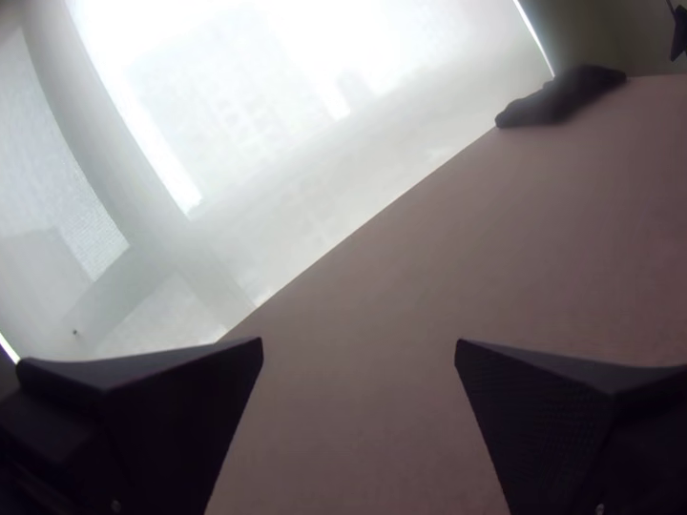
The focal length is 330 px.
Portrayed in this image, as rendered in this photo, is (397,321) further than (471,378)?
Yes

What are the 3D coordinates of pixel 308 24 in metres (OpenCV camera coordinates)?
(-0.082, -0.515, 0.593)

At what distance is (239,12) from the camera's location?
1.748 feet

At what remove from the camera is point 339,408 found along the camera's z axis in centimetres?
22.8

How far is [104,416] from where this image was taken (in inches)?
1.57

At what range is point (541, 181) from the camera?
1.066 feet

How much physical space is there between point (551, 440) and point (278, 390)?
0.877 feet

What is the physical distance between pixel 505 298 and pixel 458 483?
141 millimetres

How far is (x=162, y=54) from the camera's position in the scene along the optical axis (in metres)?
0.498

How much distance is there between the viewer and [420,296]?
0.942 feet

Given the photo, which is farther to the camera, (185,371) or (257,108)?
(257,108)

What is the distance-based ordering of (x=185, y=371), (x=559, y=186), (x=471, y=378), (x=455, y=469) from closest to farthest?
1. (x=185, y=371)
2. (x=471, y=378)
3. (x=455, y=469)
4. (x=559, y=186)

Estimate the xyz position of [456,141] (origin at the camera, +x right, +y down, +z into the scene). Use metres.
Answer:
(0.285, -0.297, 0.768)

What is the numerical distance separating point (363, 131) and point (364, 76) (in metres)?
0.132

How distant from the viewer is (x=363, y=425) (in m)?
0.202

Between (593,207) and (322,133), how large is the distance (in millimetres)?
548

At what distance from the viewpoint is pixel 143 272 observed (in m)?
0.573

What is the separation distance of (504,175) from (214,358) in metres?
0.418

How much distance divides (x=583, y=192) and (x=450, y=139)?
0.564 m

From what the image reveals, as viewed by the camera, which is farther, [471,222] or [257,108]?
[257,108]

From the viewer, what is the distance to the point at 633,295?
0.152m

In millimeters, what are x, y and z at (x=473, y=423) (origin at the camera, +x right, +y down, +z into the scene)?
(74, 96, 161)

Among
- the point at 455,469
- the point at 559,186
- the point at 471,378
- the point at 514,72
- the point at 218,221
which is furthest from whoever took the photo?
the point at 514,72
